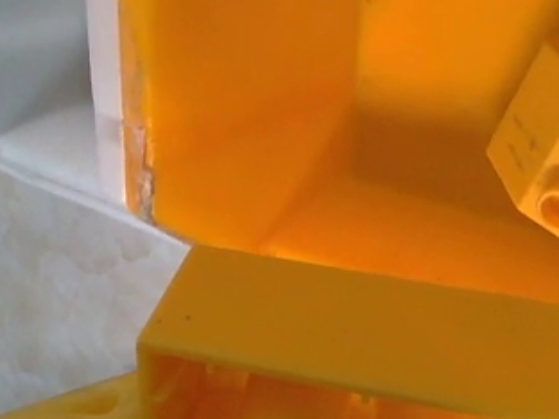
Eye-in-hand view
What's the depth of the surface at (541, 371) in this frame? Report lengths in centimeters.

7.6cm.

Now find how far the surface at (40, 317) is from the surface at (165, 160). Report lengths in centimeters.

23.8cm.

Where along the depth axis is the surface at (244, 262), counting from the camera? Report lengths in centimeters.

8.9cm.

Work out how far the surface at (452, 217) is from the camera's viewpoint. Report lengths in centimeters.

19.1cm.

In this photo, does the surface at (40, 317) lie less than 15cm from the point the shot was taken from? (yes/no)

No.

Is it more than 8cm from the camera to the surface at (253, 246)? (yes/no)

Yes.

